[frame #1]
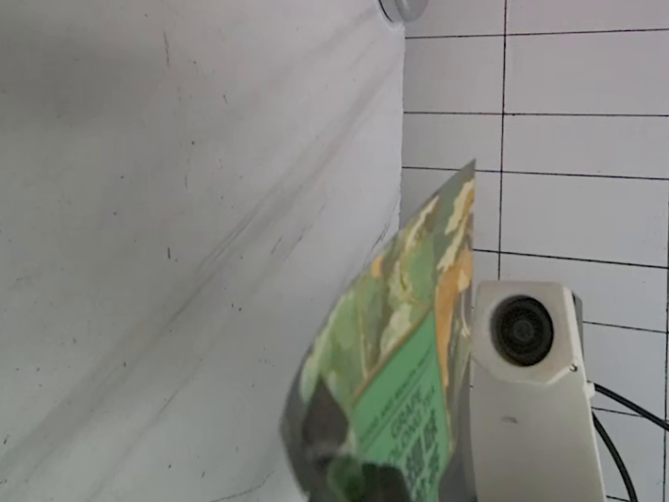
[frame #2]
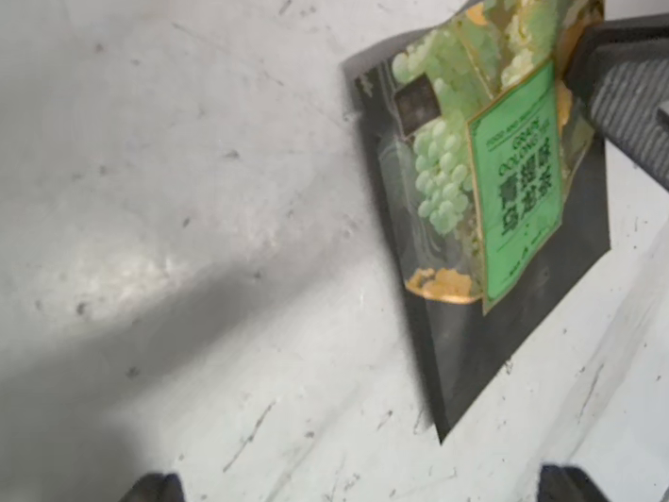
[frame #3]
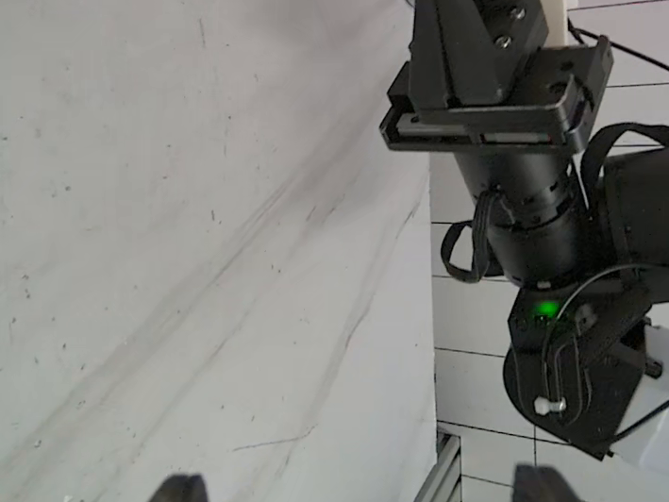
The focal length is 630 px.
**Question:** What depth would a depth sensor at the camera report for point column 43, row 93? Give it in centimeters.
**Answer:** Approx. 22.7 cm

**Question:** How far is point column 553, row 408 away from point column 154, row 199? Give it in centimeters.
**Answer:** Approx. 21.2 cm

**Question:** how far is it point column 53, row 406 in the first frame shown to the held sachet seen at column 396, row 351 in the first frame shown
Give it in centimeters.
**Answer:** Approx. 18.4 cm

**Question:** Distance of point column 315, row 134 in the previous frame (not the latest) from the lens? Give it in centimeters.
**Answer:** Approx. 10.5 cm

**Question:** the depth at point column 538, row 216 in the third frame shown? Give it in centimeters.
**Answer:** Approx. 28.7 cm

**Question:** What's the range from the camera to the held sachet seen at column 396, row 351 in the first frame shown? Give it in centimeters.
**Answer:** Approx. 10.0 cm

